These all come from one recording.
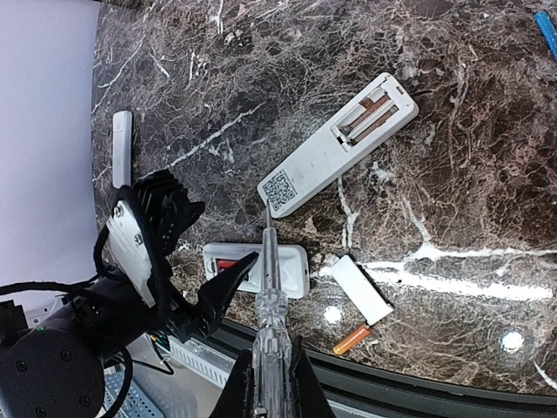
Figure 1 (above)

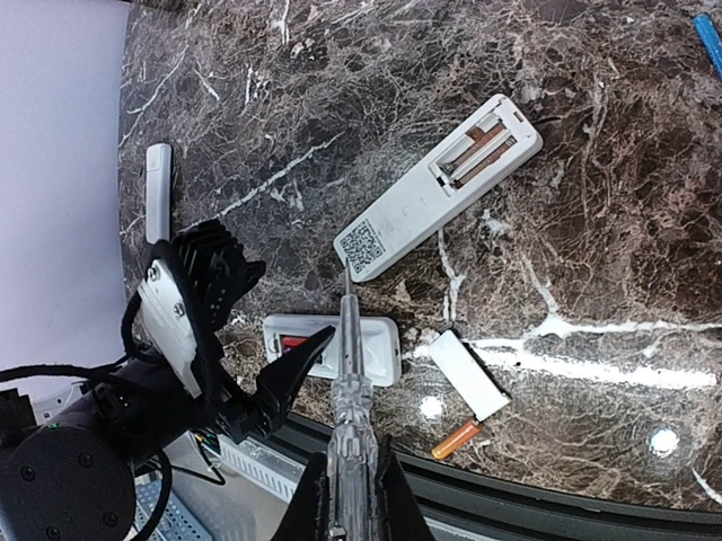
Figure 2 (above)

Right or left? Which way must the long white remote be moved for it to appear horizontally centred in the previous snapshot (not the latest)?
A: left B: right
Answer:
A: left
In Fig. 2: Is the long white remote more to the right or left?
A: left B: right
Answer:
B: right
